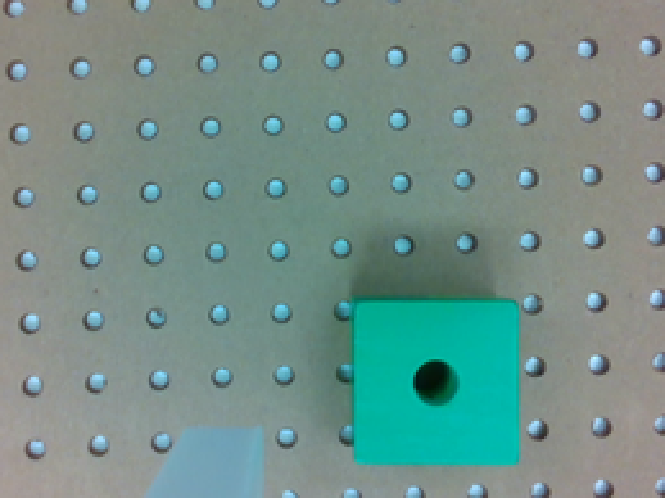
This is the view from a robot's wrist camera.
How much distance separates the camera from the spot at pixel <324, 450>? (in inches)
12.7 inches

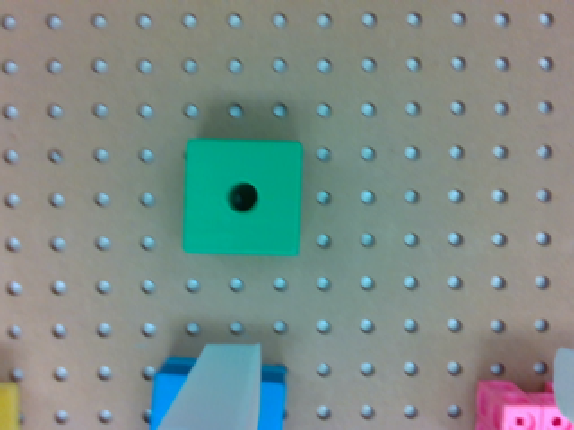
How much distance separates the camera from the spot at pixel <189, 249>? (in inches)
11.3 inches

